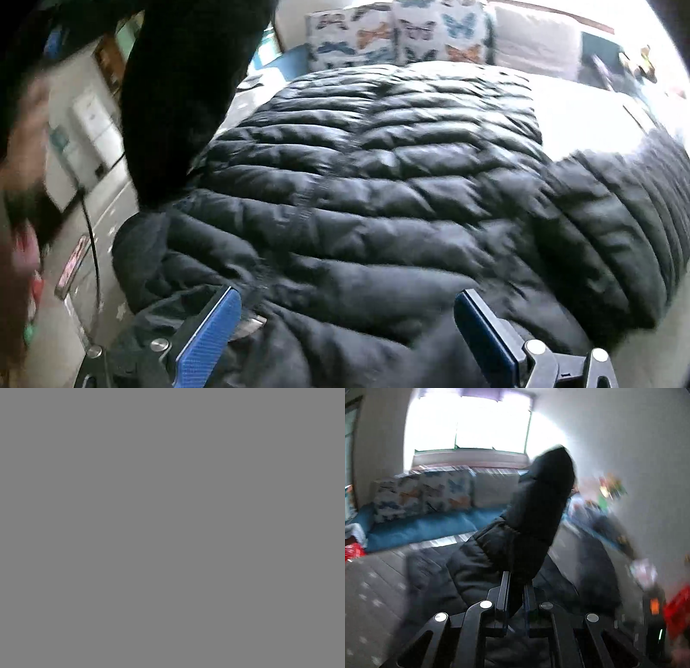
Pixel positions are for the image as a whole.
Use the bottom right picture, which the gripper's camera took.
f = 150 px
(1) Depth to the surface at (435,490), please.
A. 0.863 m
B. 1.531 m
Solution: B
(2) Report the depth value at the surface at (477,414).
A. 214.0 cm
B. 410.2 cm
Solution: A
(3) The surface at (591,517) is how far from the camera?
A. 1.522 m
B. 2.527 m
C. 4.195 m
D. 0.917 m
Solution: A
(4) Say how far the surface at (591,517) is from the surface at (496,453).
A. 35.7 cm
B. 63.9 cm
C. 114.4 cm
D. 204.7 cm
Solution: D
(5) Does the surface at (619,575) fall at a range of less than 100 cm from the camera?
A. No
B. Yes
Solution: B
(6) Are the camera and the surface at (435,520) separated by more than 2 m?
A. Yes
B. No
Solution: B
